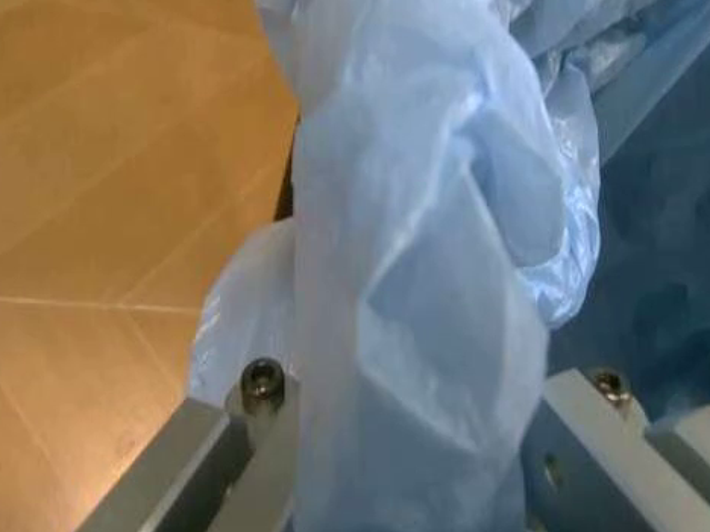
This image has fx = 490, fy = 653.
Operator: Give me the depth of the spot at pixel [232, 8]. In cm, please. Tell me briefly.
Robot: Approximately 87.6 centimeters.
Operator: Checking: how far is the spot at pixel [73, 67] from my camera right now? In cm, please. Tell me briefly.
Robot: About 75.1 centimeters.
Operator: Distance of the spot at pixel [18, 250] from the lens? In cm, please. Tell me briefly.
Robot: Approximately 64.3 centimeters.
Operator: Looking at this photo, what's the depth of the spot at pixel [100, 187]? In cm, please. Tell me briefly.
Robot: 69.9 centimeters.
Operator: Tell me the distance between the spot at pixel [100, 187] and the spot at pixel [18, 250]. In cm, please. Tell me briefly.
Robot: Close to 11.7 centimeters.
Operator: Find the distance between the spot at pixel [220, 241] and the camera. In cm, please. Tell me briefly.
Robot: Looks like 71.5 centimeters.
